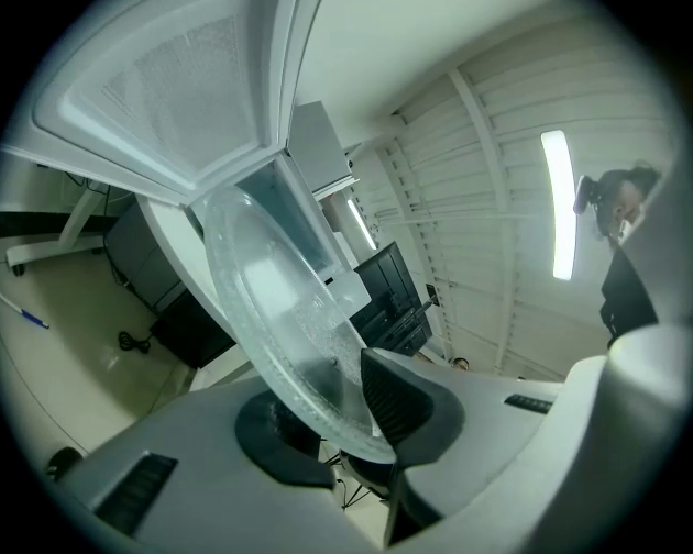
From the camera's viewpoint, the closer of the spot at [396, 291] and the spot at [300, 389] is the spot at [300, 389].
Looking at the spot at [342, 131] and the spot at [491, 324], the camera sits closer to the spot at [342, 131].
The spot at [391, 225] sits 3.25 metres from the camera.
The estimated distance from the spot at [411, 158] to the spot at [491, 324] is 3.14 metres.
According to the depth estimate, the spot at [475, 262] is 2.13 metres from the camera.
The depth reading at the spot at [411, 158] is 1.96 metres.
